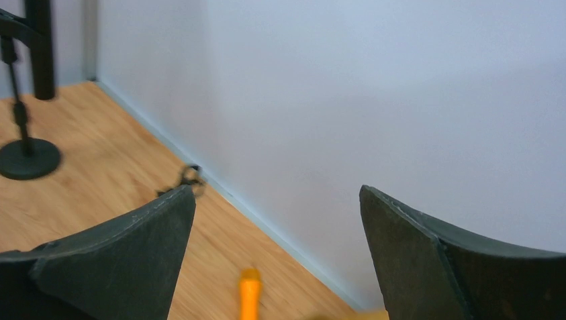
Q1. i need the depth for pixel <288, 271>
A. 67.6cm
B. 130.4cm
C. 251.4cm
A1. A. 67.6cm

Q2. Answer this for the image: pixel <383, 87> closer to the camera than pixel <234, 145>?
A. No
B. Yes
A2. B. Yes

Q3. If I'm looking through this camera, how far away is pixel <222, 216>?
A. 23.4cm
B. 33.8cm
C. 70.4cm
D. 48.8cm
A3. C. 70.4cm

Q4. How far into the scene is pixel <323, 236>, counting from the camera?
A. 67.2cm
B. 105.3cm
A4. A. 67.2cm

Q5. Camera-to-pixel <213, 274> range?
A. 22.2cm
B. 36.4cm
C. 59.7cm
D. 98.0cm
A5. C. 59.7cm

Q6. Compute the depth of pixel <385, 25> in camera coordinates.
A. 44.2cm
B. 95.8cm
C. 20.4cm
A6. A. 44.2cm

